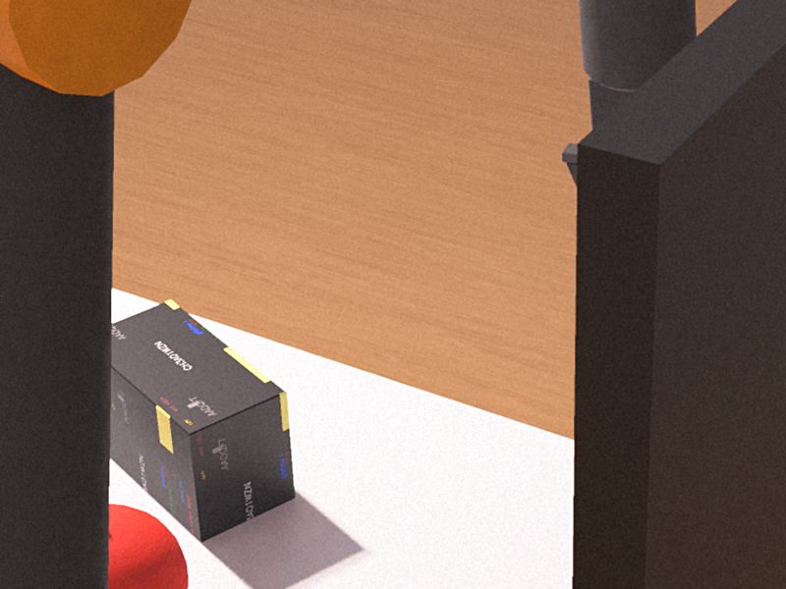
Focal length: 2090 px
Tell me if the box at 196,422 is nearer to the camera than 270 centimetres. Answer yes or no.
Yes
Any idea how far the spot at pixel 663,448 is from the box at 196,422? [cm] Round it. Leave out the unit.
65
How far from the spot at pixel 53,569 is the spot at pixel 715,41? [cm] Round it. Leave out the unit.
39
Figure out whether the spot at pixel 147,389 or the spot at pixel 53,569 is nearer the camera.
spot at pixel 53,569
